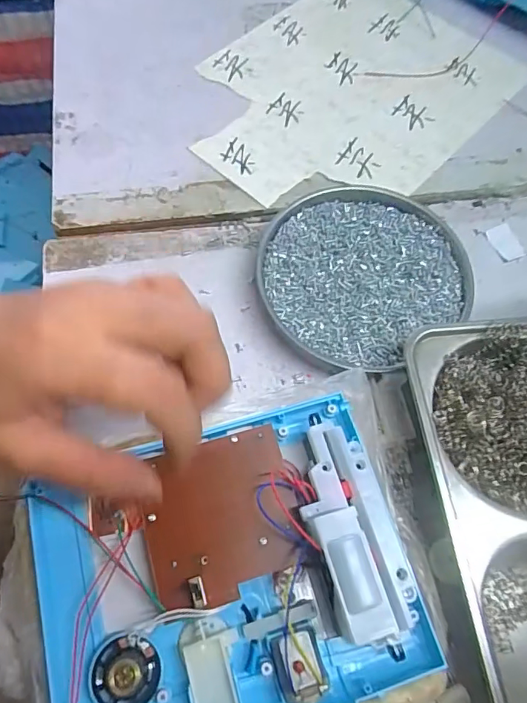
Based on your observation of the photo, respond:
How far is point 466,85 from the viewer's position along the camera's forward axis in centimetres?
41.7

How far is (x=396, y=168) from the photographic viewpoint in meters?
0.370

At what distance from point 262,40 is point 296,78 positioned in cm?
5.6

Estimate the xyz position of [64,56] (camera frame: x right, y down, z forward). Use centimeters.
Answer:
(-16.1, -23.9, 39.4)

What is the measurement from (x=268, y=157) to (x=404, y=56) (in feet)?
0.571

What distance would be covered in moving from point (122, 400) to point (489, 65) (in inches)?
17.36

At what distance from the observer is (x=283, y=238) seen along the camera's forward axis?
0.329 metres

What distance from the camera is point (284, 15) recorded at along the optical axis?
0.443 metres

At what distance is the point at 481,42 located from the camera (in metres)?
0.420

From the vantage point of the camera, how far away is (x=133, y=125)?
380 mm

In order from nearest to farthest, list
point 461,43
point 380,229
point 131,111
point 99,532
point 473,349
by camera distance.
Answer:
point 99,532 → point 473,349 → point 380,229 → point 131,111 → point 461,43

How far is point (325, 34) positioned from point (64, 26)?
0.224m

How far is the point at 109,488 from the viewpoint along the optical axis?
7.47 inches

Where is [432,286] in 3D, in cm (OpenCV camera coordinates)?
(11.2, -4.3, 32.0)

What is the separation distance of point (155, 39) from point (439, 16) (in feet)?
0.856

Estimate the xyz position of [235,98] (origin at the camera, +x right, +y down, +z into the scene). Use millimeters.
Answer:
(-23, -207, 397)

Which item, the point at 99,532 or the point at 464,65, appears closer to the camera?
the point at 99,532

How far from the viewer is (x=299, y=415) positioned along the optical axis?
260 mm

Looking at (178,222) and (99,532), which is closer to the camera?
(99,532)

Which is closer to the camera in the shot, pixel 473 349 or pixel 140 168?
pixel 473 349

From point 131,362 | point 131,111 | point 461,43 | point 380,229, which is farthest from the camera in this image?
point 461,43

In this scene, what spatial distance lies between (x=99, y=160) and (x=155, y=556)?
11.10 inches

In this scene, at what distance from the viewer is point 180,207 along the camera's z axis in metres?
0.345
